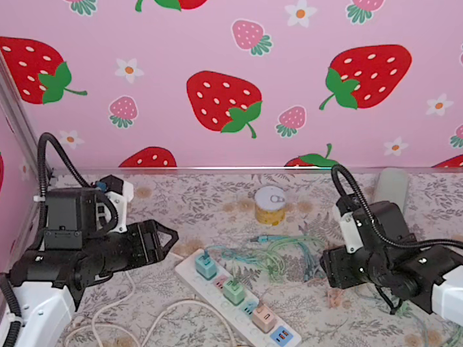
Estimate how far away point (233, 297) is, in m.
0.937
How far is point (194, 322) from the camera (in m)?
0.970
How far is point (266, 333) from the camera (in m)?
0.921
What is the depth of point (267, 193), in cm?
111.2
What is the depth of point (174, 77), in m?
1.076
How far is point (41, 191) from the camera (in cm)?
61.1
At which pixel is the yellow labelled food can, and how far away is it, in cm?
(269, 201), 110.5 cm
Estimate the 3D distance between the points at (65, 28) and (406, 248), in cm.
79.9
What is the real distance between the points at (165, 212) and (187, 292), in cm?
23.6
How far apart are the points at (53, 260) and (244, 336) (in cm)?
46.1
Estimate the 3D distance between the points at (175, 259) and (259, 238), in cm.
19.5
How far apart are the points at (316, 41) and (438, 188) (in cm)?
49.8
